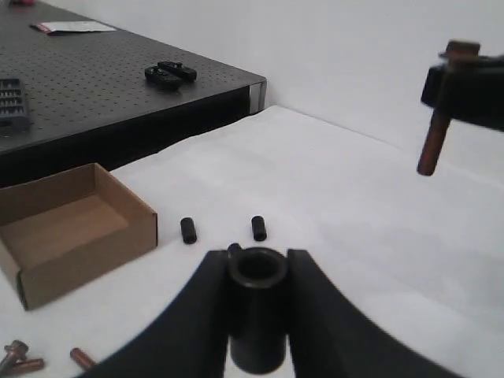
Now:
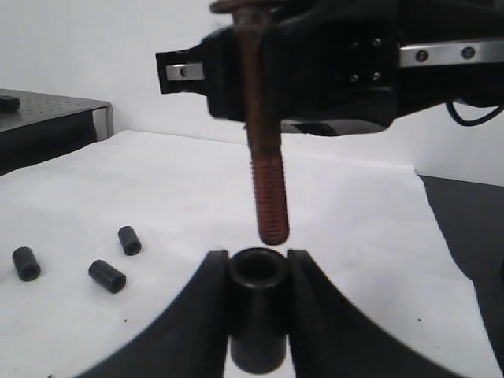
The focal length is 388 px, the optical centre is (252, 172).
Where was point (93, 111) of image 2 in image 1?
[250, 85]
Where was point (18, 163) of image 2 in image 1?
[190, 129]
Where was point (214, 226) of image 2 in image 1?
[329, 229]
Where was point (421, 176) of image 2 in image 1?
out of view
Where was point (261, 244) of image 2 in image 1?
[366, 258]
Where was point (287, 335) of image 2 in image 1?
on the gripper
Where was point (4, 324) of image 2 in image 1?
[171, 275]
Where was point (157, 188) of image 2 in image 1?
[290, 178]
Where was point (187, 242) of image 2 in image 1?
[303, 239]
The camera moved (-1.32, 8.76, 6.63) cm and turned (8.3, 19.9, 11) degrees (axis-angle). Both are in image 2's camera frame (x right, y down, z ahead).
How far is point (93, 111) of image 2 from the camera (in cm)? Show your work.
Same point in image 1: (250, 85)
Lens distortion: small
Without the rotation = (250, 85) rotated by (-8.3, -19.9, -11) degrees = (99, 154)
Parallax in y = 154 − 111 = 43 px
Pixels from centre = 154 − 172 = -18 px
Depth = (focal length × move down − pixels from centre × move ahead) / parallax = (388 × 8.76 − (-18) × 6.63) / 43 = (3398.88 − (-119.34)) / 43 = 3518.22 / 43 = 81.8 cm
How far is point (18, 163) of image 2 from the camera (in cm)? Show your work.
Same point in image 1: (190, 129)
Lens distortion: small
Without the rotation = (190, 129) rotated by (-8.3, -19.9, -11) degrees = (36, 212)
Parallax in y = 212 − 163 = 49 px
Pixels from centre = 212 − 172 = 40 px
Depth = (focal length × move down − pixels from centre × move ahead) / parallax = (388 × 8.76 − 40 × 6.63) / 49 = (3398.88 − 265.2) / 49 = 3133.68 / 49 = 64.0 cm
